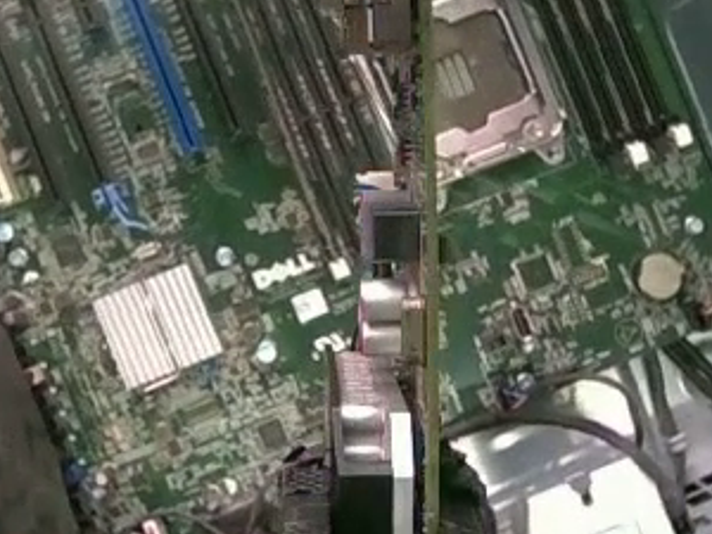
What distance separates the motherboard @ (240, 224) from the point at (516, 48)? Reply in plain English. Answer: They're about 14.1 cm apart.
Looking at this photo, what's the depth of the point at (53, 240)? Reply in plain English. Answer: 39.7 cm, roughly.
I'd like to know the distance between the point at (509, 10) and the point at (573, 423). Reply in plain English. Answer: Close to 17.5 cm.
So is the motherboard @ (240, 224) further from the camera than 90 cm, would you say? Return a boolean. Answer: False
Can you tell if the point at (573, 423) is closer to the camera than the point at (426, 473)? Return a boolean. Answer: False
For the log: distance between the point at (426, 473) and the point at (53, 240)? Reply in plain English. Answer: 30.1 cm
